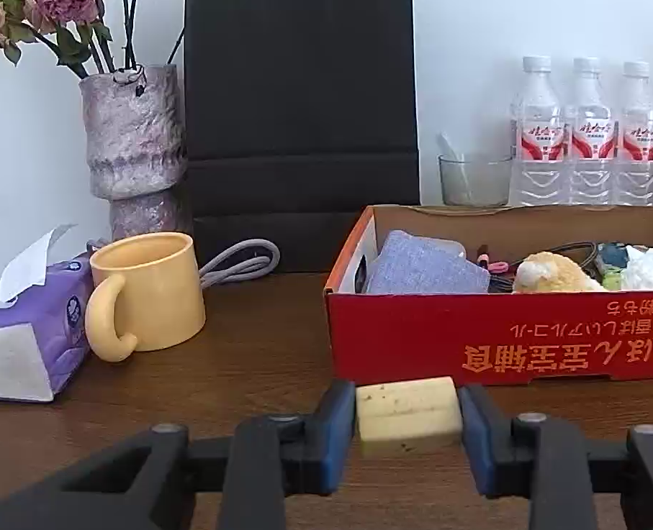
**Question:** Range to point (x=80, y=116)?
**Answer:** 0.699 m.

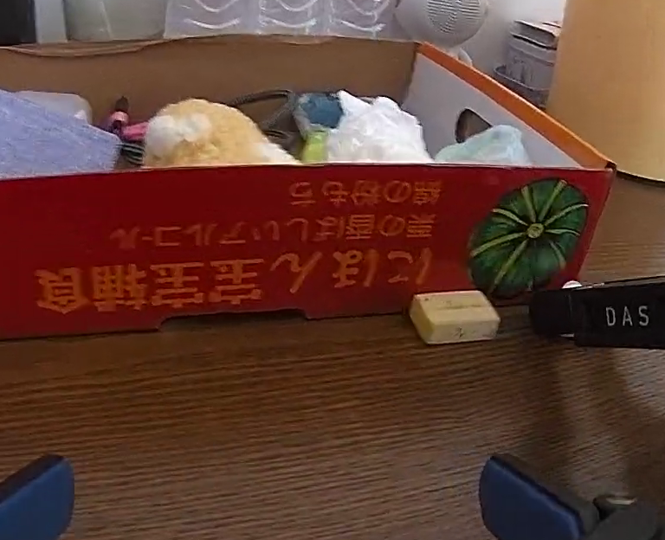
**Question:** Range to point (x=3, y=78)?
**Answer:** 0.373 m.

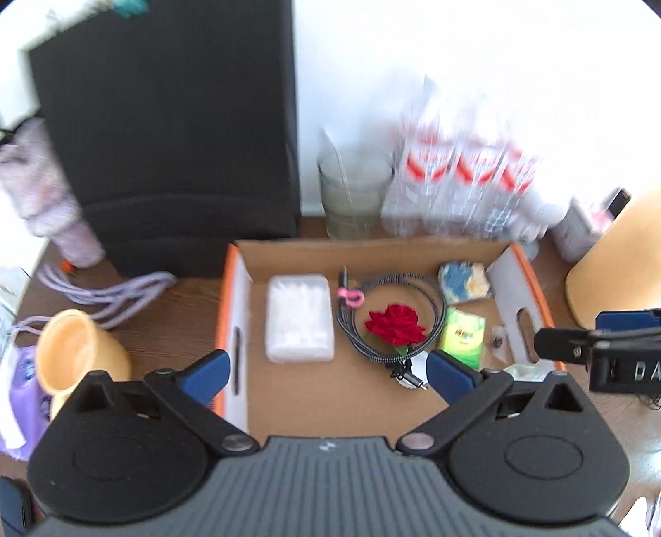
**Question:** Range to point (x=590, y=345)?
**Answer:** 0.102 m.

